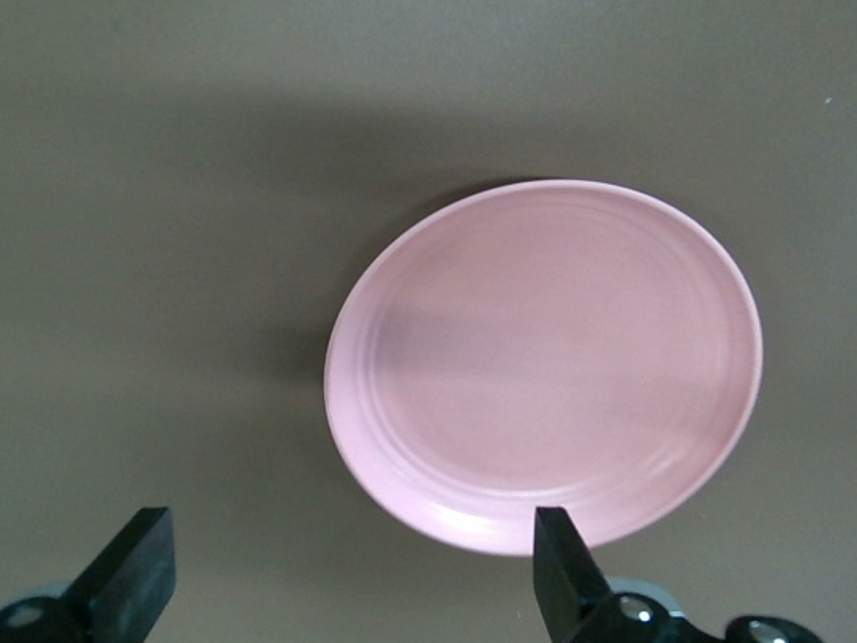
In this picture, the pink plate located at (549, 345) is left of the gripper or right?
Right.

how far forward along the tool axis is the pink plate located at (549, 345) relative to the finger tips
Approx. 13.3 cm.

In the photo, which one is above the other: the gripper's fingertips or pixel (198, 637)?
The gripper's fingertips.

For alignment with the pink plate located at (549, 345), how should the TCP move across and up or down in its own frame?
Right 8.5 cm, then up 2.4 cm.

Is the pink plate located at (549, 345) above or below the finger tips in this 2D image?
Above.

